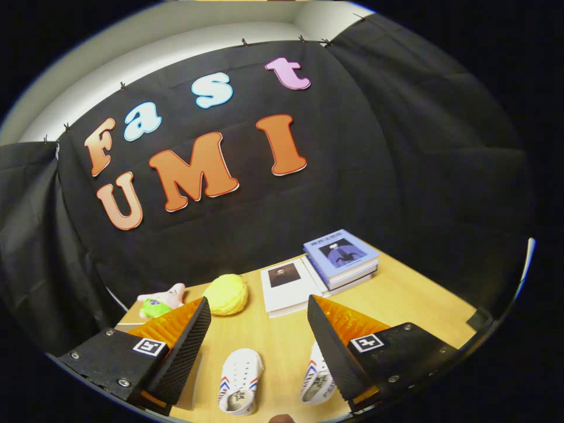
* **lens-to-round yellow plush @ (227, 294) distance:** 18.5in
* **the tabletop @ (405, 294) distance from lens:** 14.4in
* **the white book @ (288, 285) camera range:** 20.9in
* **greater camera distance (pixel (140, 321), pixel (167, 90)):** pixel (167, 90)
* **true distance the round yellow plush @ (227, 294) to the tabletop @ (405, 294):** 18.8in
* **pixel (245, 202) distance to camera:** 31.7in
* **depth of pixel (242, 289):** 19.8in
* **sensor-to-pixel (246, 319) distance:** 17.5in
